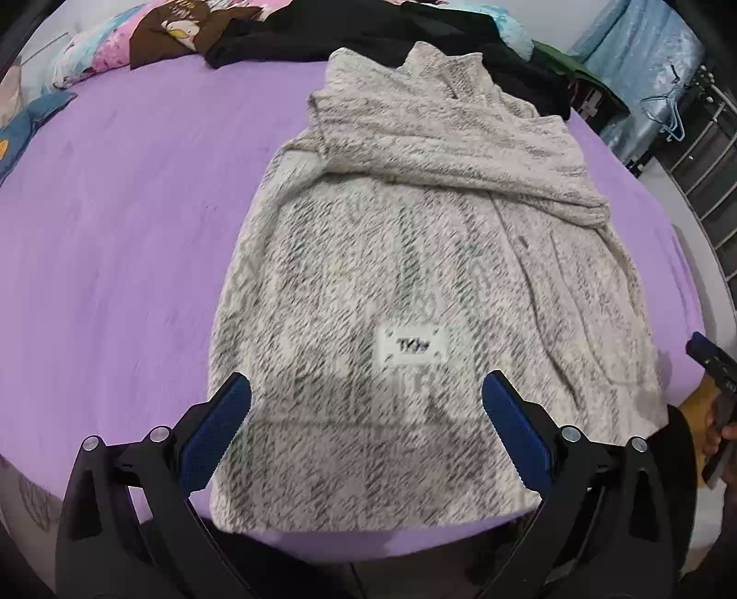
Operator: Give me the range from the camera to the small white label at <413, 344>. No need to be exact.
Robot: About 8 inches
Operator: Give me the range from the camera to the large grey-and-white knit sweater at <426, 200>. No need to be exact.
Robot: About 11 inches
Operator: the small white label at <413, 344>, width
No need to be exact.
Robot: About 1 inch
